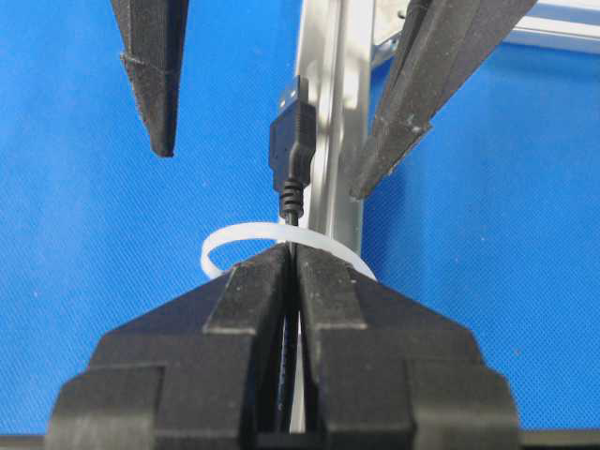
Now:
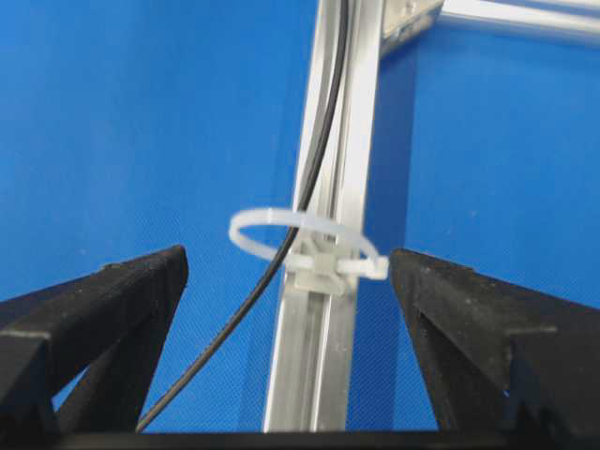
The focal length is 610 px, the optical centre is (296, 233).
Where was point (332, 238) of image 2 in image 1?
hidden
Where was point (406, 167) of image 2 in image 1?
[404, 187]
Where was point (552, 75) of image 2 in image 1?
[560, 84]
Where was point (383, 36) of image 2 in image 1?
[374, 42]
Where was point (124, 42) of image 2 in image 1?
[87, 57]
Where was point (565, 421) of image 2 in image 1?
on the gripper
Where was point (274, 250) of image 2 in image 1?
hidden
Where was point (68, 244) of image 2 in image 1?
[20, 283]
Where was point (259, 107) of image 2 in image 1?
[238, 125]
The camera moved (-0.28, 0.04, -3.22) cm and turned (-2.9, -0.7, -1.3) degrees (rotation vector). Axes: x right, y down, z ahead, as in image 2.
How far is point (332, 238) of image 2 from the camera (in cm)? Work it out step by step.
Same point in image 1: hidden, so can't triangulate
Depth ≈ 24.3 cm
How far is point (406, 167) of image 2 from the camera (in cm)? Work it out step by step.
Same point in image 1: (404, 187)
Lens distortion: small
Corrected for the turn = (404, 187) rotated by (2.9, 0.7, 1.3) degrees = (414, 158)
Shift in y = 158 - 167 = -9 px, too small to triangulate
Depth ≈ 28.1 cm
